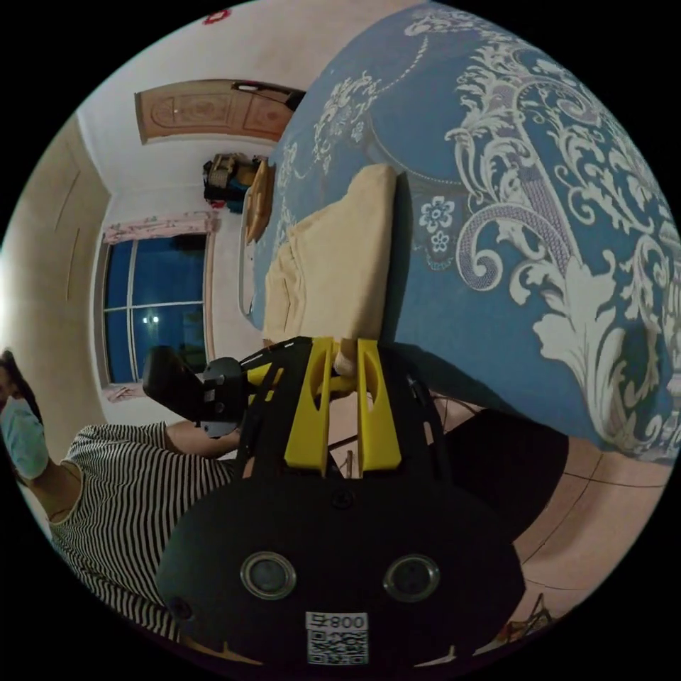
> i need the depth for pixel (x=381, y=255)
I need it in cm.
Estimated at 19.3 centimetres.
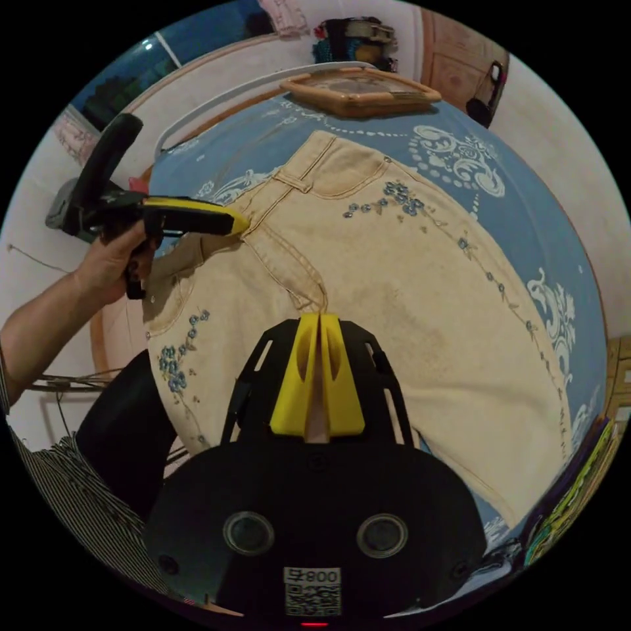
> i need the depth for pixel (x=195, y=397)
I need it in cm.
Estimated at 19.7 centimetres.
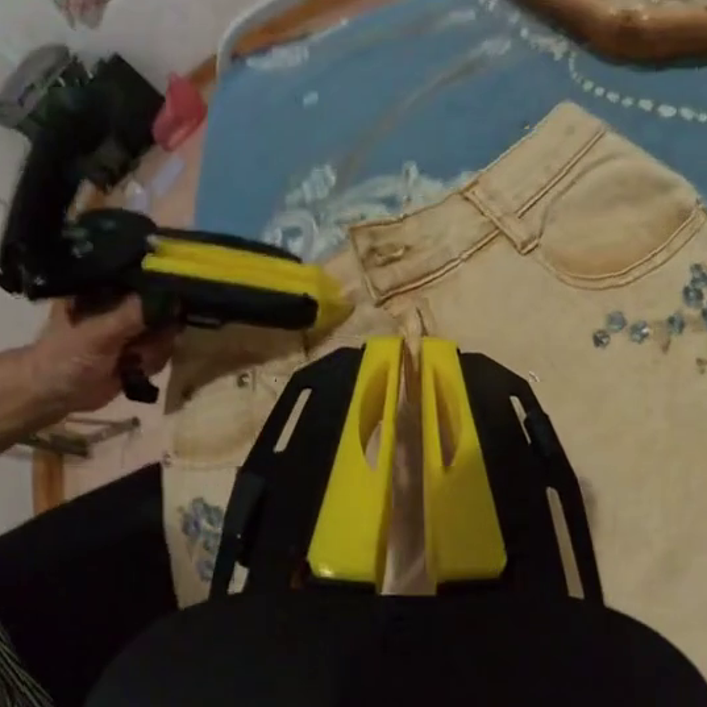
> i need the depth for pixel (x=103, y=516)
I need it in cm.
Estimated at 31.9 centimetres.
